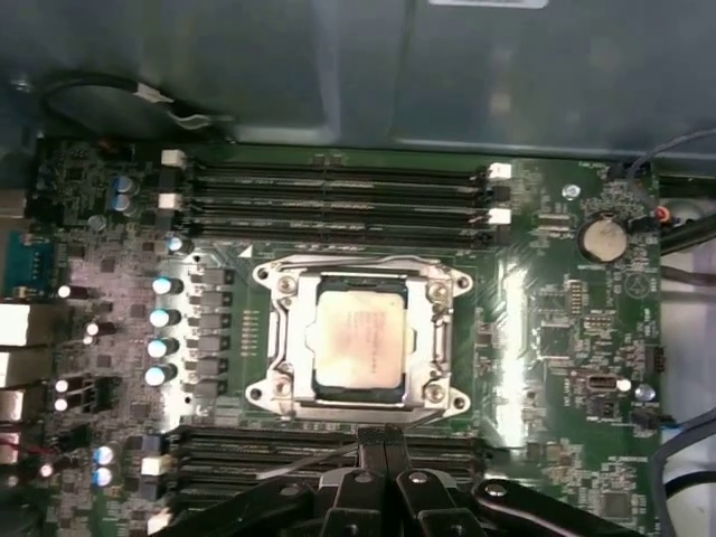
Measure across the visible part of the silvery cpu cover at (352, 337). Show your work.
Physical size ≈ 8.3 cm
Opposite edges: (270, 335), (451, 341)
Size in the image = √((451 - 270)² + (341 - 335)²) = 181 px
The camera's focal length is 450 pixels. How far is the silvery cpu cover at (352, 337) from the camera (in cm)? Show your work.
Depth = focal length × physical size / size in the image = 450 × 8.3 / 181 = 20.6 cm
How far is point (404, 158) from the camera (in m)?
0.21
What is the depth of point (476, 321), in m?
0.21
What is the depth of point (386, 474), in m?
0.12
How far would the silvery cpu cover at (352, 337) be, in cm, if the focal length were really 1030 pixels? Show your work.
Depth = focal length × physical size / size in the image = 1030 × 8.3 / 181 = 47.2 cm
